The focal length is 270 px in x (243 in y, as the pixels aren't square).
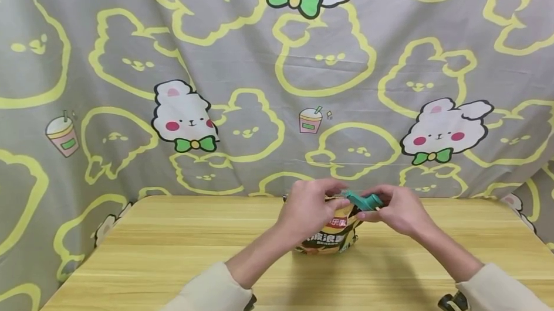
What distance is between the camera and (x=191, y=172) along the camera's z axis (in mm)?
746

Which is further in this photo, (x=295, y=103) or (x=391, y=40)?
(x=295, y=103)

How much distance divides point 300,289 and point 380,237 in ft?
0.753

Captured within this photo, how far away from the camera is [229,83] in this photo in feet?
1.940

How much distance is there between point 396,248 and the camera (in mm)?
567

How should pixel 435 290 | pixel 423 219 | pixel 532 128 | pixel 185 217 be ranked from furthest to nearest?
pixel 185 217 > pixel 532 128 > pixel 435 290 > pixel 423 219

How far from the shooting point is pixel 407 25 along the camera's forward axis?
1.631 feet

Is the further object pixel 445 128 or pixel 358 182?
pixel 358 182

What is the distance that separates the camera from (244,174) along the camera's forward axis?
0.727m

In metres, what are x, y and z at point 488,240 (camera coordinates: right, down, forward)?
(0.463, 0.207, 0.535)

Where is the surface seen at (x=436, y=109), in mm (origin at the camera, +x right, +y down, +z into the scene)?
(361, -118, 578)

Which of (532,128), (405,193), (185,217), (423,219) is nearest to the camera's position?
(423,219)

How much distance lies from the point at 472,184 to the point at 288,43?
1.961ft

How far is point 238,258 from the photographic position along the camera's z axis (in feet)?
1.148

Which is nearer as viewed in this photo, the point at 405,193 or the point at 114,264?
the point at 405,193

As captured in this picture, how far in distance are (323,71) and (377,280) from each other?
0.474m

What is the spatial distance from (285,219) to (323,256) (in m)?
0.251

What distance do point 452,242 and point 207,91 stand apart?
52.6 centimetres

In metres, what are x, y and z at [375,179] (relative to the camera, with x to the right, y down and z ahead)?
(0.262, 0.072, 0.694)

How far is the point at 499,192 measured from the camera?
0.638 meters

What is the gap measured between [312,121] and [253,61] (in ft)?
0.625

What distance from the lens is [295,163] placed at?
2.326 ft

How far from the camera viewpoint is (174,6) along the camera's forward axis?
0.501m
